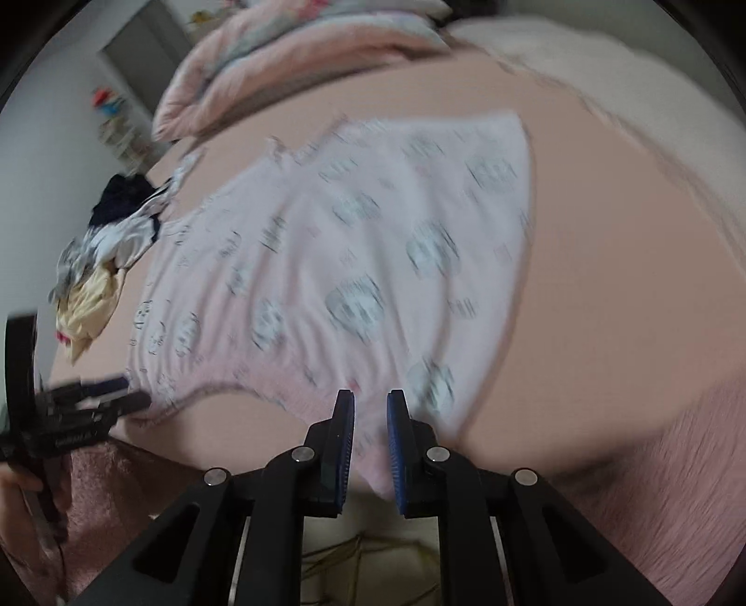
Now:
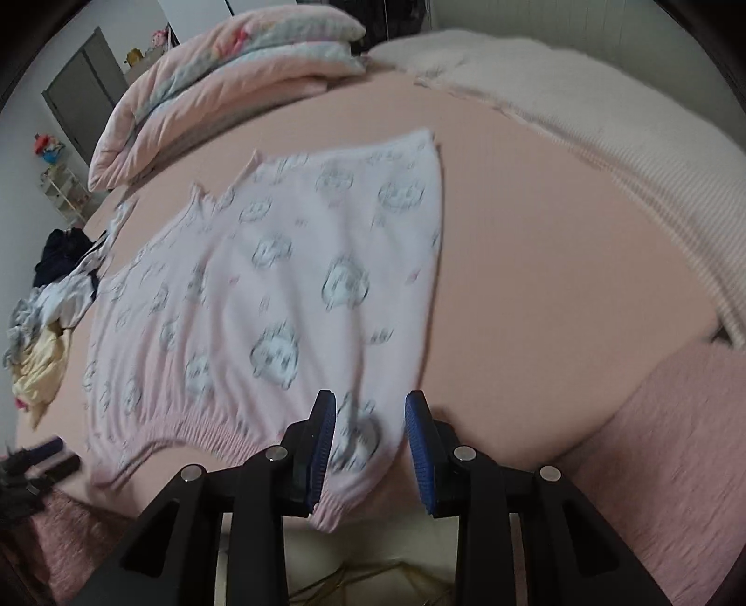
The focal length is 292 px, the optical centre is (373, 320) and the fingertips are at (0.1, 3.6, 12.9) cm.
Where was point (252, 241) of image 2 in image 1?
[334, 197]
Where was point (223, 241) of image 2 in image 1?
[302, 195]
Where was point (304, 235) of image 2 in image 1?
[389, 197]
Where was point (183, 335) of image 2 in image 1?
[254, 282]
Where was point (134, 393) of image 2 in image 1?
[192, 334]
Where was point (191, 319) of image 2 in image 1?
[264, 266]
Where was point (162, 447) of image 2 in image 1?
[217, 391]
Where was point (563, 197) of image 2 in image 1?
[644, 200]
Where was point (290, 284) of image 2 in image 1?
[374, 242]
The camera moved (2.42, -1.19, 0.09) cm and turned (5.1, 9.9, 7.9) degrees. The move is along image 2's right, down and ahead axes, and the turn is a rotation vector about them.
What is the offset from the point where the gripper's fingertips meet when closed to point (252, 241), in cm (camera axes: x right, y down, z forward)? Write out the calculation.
Match in image 1: (334, 197)
Lens distortion: too large to triangulate
Depth by eye: about 26.6 cm
Right of the camera: about -12.1 cm
Down from the camera: about -8.0 cm
From the fingertips = (right, down, depth) - fingertips = (-12.1, -8.0, 26.6) - (0.1, 3.6, 12.9) = (-12.2, -11.6, 13.7) cm
Between the fingers? no
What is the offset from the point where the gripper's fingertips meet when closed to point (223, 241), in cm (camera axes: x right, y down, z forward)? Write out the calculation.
Match in image 1: (302, 195)
Lens distortion: too large to triangulate
Depth by eye: about 28.3 cm
Right of the camera: about -16.6 cm
Down from the camera: about -8.7 cm
From the fingertips = (right, down, depth) - fingertips = (-16.6, -8.7, 28.3) - (0.1, 3.6, 12.9) = (-16.7, -12.3, 15.4) cm
Between the fingers? no
